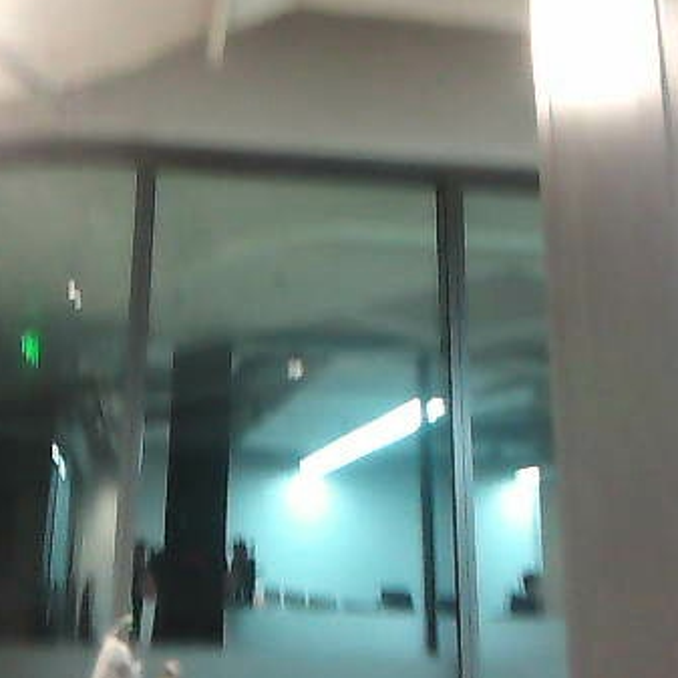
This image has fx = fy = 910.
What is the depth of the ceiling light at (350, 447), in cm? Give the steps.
True size ≈ 42.0 cm
Endpoints: (301, 472), (421, 412)
Size in pixels = sqrt((421 - 301)^2 + (472 - 412)^2) = 134 px
Distance = focal length * true size / size in pixels = 910 * 42.0 / 134 = 285.2 cm
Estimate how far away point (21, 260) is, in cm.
286.2
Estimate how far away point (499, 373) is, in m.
2.85
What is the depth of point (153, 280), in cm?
286.4
